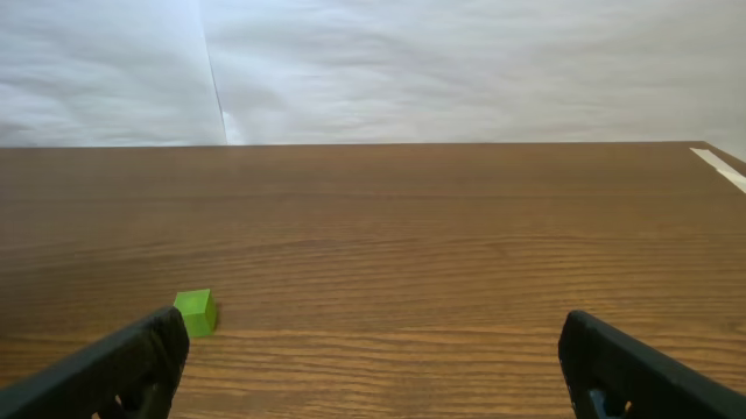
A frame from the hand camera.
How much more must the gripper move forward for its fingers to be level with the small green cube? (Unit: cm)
13.4
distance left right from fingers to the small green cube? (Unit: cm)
left 15.0
